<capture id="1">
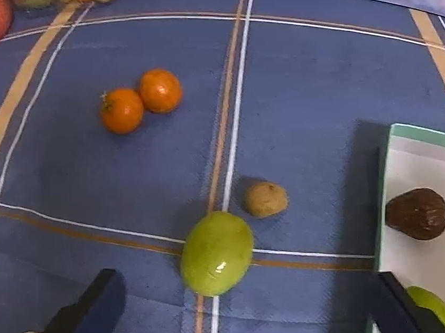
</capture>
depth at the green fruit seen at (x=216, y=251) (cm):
17
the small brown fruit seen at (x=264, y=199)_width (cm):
3
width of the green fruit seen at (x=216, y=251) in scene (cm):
4
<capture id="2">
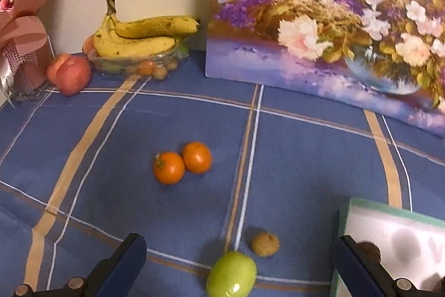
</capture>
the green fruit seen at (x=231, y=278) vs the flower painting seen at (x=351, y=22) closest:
green fruit
